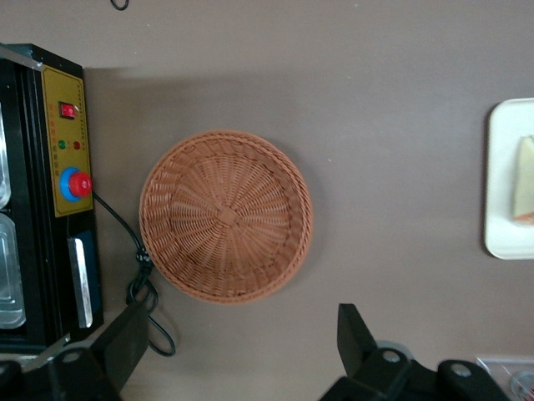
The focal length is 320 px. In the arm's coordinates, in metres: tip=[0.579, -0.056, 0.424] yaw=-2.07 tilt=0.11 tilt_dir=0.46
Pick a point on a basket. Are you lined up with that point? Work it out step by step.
Basket: pixel (227, 215)
Going straight down, the gripper lands at: (282, 211)
Gap right in the picture ≈ -0.098 m
Gap up in the picture ≈ -0.007 m
Picture right, in the arm's axes = (cos(yaw), sin(yaw)) = (cos(-2.07), sin(-2.07)) = (-0.479, -0.878)
Picture up, in the arm's axes = (-sin(yaw), cos(yaw)) = (0.878, -0.479)
Move = gap right × picture right + gap up × picture up = -0.098 × (-0.479, -0.878) + (-0.007) × (0.878, -0.479) = (0.041, 0.089) m
Goal = tip + move = (0.579, -0.056) + (0.041, 0.089) = (0.620, 0.033) m
Distance to move = √(0.041² + 0.089²) = 0.098 m
Lined up (within 0.02 m)? 0.098 ≥ 0.02, so no
